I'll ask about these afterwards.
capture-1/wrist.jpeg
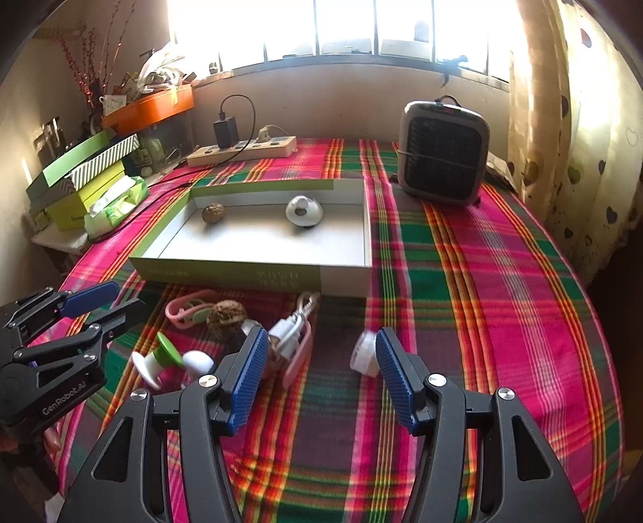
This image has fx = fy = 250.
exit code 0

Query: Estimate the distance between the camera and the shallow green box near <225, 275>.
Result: 19.9 cm
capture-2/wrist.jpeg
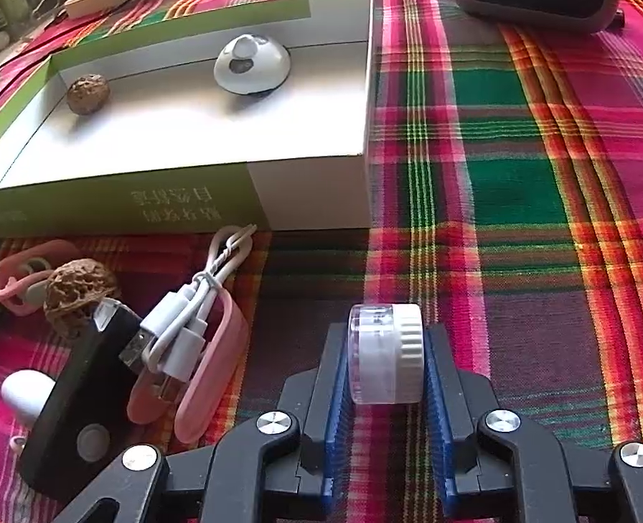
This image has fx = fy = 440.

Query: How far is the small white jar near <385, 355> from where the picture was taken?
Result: 10.5 cm
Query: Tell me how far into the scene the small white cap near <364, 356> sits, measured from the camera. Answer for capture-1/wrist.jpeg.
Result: 13.9 cm
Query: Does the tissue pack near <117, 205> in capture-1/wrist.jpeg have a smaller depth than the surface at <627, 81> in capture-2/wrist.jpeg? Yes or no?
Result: no
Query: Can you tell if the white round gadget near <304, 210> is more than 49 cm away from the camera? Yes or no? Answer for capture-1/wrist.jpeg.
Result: no
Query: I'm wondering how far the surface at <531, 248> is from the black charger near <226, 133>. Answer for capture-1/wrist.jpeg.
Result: 58.7 cm
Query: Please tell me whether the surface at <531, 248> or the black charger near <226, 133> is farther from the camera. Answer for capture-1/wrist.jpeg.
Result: the black charger near <226, 133>
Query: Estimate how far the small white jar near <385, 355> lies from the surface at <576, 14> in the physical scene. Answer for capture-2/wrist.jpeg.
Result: 24.1 cm
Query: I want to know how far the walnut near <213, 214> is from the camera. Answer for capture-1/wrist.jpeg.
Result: 27.6 cm
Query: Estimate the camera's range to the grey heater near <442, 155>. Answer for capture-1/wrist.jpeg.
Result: 25.2 cm
